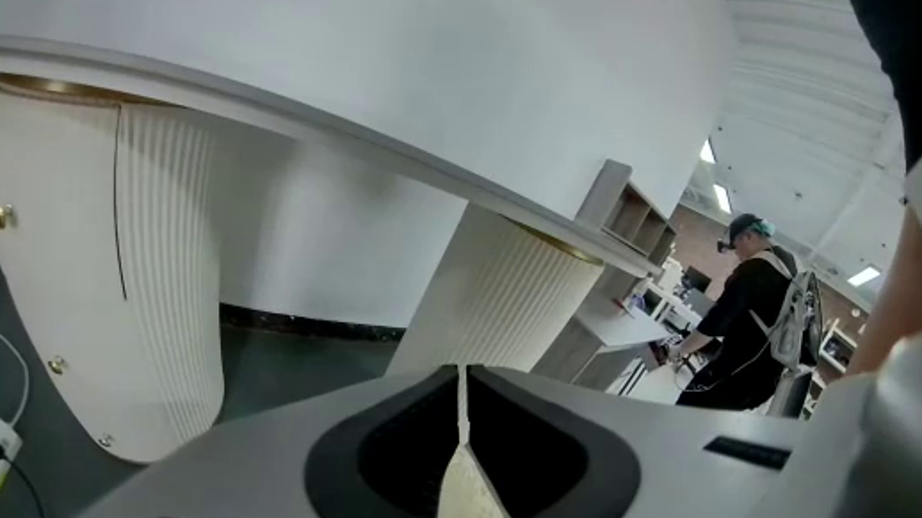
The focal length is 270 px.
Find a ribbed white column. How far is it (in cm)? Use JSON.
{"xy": [502, 292], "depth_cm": 40.7}
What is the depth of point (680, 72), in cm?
94.2
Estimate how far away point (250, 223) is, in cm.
60.3
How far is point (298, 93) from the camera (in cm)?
50.3
